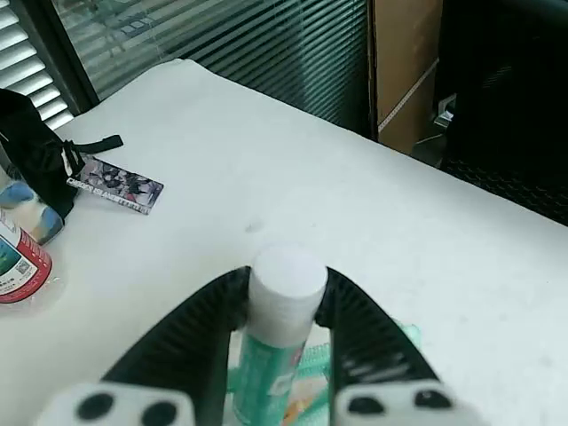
1. Checking: how far is the point at (248,202) from my camera right now (centimetres)?
49.9 centimeters
2. Which of the point at (276,169) and the point at (453,370) is at the greater distance from the camera?
the point at (276,169)
3. Which is closer to where the photo was taken from, the point at (227,215) or the point at (181,292)?
the point at (181,292)
